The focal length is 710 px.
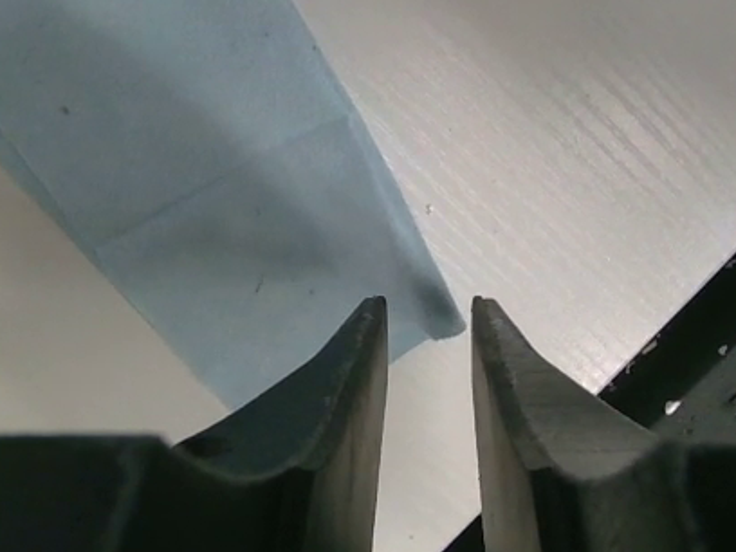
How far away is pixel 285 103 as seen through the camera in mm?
151

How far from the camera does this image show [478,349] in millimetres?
146

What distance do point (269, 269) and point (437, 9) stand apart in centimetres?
6.9

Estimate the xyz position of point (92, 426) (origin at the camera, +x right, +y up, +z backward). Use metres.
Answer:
(-0.064, -0.035, -0.174)

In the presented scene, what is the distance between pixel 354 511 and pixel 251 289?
7.4 centimetres

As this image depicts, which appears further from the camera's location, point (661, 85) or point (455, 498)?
point (455, 498)

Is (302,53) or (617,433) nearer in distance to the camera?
(617,433)

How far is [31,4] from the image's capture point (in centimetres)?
14.1

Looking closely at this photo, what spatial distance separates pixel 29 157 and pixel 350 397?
9.6cm

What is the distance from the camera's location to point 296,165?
15.6 cm

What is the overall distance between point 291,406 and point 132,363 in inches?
3.50

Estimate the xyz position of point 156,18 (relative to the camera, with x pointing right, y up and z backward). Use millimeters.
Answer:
(-43, 52, -144)

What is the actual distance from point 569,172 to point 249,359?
8.8cm

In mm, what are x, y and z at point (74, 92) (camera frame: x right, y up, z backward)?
(-59, 37, -147)

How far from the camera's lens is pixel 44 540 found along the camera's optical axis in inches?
1.34

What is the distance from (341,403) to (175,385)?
8.9 cm

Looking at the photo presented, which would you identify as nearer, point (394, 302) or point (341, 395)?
point (341, 395)

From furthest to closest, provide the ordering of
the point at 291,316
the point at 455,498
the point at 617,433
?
the point at 455,498 → the point at 291,316 → the point at 617,433

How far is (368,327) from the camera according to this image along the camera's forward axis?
5.02 inches

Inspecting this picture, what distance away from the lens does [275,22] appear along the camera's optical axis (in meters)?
0.145

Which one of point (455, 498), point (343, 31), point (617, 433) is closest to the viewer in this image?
point (617, 433)

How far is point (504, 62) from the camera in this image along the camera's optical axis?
15.2 centimetres

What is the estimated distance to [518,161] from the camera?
16.0 centimetres
